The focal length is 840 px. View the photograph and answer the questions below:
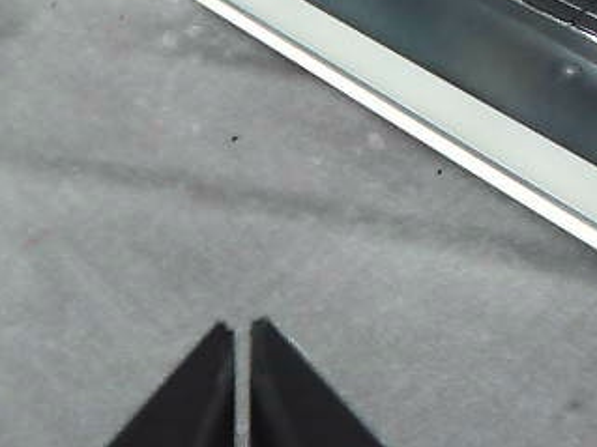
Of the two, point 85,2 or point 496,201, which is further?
point 85,2

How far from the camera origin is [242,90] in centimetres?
42.7

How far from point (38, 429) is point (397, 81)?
8.26 inches

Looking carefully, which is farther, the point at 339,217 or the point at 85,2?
the point at 85,2

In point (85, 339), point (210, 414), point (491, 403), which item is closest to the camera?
point (210, 414)

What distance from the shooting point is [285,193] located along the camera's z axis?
0.395 m

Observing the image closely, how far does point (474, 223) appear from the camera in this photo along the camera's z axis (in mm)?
381

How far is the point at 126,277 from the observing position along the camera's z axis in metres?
0.377

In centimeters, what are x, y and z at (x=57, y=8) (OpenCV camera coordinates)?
(-13.8, -12.3, 46.6)

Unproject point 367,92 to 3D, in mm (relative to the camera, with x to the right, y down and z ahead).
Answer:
(32, -61, 389)

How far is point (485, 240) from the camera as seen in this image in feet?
1.236

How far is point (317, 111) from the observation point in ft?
1.371

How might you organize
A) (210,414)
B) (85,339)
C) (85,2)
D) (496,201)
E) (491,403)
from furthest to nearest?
(85,2) → (496,201) → (85,339) → (491,403) → (210,414)

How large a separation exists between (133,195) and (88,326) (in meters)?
0.067

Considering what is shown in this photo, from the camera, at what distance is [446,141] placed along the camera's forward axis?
370 mm

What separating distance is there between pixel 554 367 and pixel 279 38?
0.637 ft

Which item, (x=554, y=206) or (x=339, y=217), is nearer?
(x=554, y=206)

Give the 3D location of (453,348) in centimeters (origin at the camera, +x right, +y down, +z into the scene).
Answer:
(6.2, 5.0, 35.3)

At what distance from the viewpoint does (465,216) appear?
383 mm

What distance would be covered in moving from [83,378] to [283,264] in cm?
9.8

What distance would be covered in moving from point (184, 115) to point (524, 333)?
0.625 feet

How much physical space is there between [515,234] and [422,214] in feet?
0.133

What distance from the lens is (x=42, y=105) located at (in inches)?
16.92
